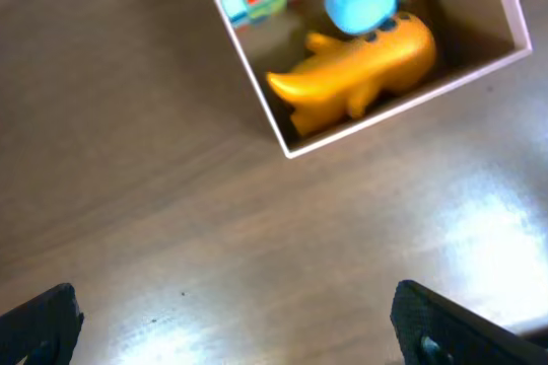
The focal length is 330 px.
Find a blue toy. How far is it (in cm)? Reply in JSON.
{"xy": [358, 15], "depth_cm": 26.6}
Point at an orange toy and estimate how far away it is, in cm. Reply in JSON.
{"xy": [334, 84], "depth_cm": 28.1}
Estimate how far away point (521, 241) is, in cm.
35.7
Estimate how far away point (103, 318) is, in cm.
42.4
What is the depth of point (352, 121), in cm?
27.1
